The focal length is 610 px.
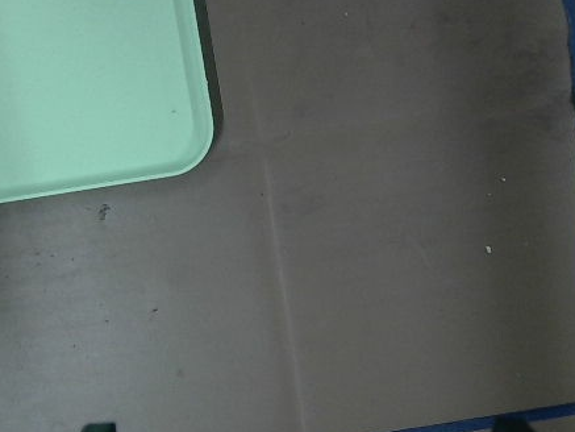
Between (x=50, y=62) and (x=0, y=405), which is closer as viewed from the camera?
(x=50, y=62)

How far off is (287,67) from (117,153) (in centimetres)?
13.5

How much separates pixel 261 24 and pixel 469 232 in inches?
8.44

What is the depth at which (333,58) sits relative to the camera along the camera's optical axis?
0.436 m

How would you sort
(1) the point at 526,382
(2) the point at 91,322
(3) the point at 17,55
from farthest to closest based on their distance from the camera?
(1) the point at 526,382, (2) the point at 91,322, (3) the point at 17,55

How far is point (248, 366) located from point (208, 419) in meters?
0.052

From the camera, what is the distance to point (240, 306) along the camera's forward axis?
1.493 ft

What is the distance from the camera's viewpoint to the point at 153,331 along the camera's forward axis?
17.81 inches

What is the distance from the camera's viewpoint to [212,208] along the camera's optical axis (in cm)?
44.3

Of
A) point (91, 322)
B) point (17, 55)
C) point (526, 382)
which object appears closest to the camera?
point (17, 55)

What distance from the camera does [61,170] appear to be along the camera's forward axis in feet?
1.410

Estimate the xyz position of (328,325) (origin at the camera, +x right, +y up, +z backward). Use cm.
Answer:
(3.1, -8.3, -46.3)

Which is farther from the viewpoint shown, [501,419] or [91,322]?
[501,419]

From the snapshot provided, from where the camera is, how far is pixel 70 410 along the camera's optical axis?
456 millimetres

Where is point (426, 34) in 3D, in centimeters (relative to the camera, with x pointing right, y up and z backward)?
(9.8, 12.8, -43.8)

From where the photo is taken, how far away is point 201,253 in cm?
44.7

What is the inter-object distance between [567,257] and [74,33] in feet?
1.295

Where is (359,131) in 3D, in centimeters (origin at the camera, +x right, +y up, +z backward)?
(5.2, 6.1, -44.4)

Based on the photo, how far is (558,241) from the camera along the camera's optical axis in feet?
1.533

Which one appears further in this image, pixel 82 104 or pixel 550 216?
pixel 550 216

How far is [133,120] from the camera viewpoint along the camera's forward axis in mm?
430

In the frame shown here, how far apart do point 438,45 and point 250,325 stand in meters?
0.245
